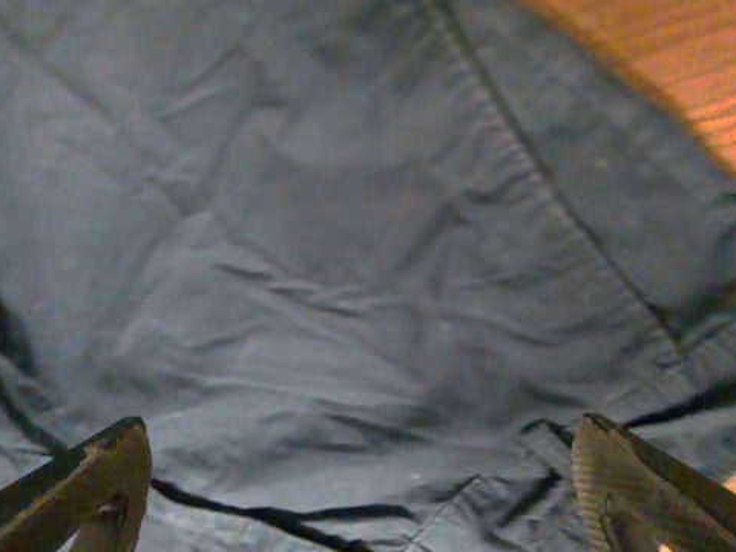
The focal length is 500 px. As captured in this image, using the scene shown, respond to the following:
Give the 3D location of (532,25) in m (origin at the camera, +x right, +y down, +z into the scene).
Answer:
(0.059, -0.091, 0.180)

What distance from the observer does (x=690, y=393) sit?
0.679 ft

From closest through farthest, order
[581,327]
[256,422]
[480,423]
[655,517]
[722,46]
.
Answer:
[655,517] < [722,46] < [581,327] < [480,423] < [256,422]

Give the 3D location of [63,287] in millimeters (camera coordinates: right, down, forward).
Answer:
(-153, 6, 245)

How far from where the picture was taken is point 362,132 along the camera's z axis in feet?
0.657

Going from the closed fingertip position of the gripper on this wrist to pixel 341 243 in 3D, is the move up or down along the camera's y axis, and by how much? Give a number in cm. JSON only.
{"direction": "up", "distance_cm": 4.9}

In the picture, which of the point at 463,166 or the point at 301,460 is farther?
the point at 301,460

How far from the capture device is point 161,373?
24.9cm

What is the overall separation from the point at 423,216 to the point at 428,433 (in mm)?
102

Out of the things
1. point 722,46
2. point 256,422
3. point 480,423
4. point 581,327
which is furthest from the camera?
point 256,422

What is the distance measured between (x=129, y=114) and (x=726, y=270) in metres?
0.252

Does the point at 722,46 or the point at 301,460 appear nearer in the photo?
the point at 722,46

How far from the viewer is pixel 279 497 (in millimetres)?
259

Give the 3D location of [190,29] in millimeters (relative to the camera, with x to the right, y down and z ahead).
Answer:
(-73, -101, 200)

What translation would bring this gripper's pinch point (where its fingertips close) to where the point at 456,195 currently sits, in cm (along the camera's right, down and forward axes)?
(3.8, -6.7, 10.6)

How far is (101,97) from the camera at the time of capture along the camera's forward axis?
8.45 inches

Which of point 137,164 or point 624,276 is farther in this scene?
point 137,164

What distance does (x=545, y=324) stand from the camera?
0.687 ft

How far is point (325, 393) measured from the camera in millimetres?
237

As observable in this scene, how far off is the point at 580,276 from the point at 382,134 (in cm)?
9.8

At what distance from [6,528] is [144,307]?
0.193 m

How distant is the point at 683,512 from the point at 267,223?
18.5 cm

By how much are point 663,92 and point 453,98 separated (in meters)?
0.074

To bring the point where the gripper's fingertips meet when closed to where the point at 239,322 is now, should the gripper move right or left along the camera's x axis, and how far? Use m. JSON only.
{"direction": "left", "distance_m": 0.058}

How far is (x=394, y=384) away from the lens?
9.01 inches

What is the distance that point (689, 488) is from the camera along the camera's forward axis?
0.066 m

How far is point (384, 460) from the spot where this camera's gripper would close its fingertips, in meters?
0.157
